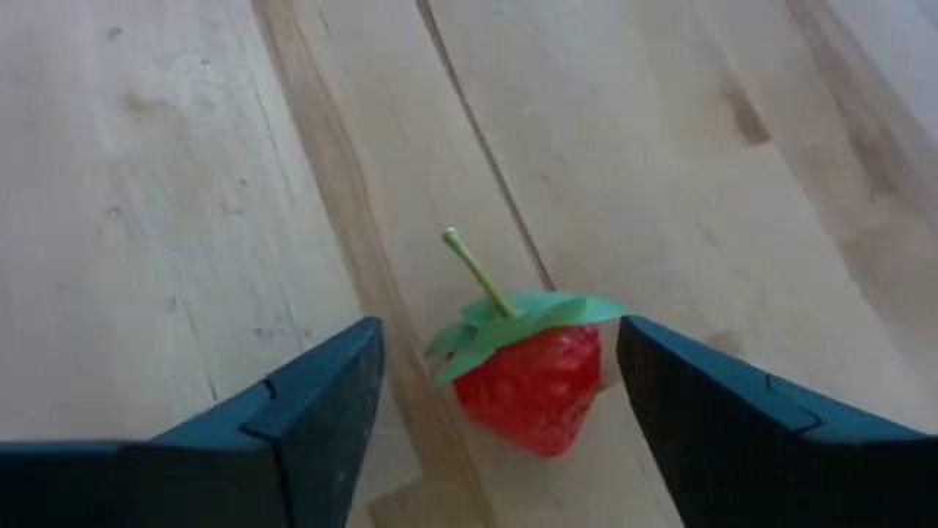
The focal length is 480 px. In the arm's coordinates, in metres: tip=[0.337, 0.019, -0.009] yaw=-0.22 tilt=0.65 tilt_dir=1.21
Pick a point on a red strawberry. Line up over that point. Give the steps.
Red strawberry: pixel (531, 385)
Spot straight below the gripper: (508, 344)
Gap right in the image ≈ 0.001 m
Gap up in the image ≈ -0.009 m
Image right, in the arm's axes = (cos(yaw), sin(yaw)) = (cos(-0.22), sin(-0.22)) = (0.976, -0.218)
Image up, in the arm's axes = (-sin(yaw), cos(yaw)) = (0.218, 0.976)
Move = gap right · image right + gap up · image up = 0.001 · (0.976, -0.218) + (-0.009) · (0.218, 0.976) = (-0.001, -0.009) m
Target = tip + move = (0.337, 0.019) + (-0.001, -0.009) = (0.336, 0.010) m
Distance to move = √((-0.001)² + (-0.009)²) = 0.009 m
Lined up before moving (within 0.02 m)? 0.009 < 0.02, so yes
